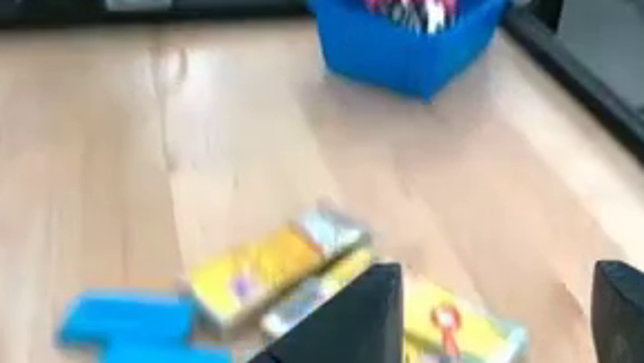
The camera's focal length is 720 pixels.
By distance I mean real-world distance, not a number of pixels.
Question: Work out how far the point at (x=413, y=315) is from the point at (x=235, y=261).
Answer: About 9.3 centimetres.

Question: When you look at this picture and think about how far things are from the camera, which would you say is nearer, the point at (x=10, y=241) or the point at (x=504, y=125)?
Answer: The point at (x=10, y=241).

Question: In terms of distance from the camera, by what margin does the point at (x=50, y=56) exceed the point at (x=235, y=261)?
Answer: About 22.2 centimetres.

